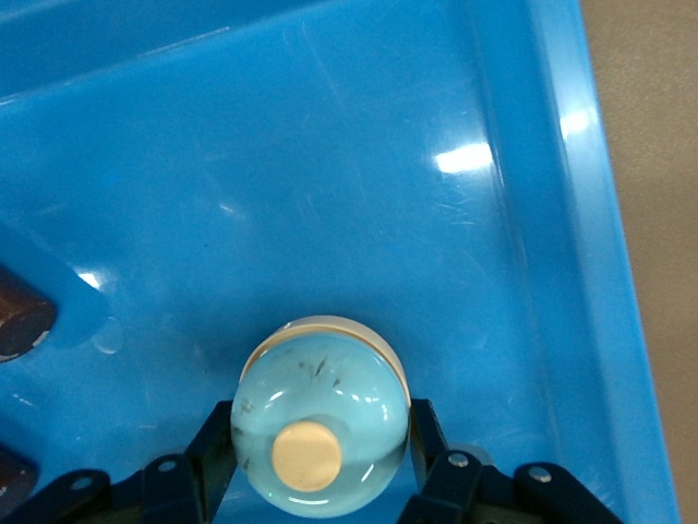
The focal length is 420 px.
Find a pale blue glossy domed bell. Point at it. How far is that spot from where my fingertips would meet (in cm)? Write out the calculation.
Where the fingertips would meet: pixel (323, 417), depth ≈ 16.4 cm
Pale blue glossy domed bell: pixel (321, 408), depth ≈ 11.8 cm
Ahead = object depth - fingertip depth = 11.8 - 16.4 = -4.6 cm
Right of the fingertips ≈ 0.2 cm
Down from the fingertips ≈ -1.9 cm
Straight-line distance = √(ahead² + right² + down²) = √((-4.6)² + 0.2² + (-1.9)²) = 5.0 cm
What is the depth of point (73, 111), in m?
0.176
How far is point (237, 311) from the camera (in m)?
0.172
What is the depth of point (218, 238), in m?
0.171
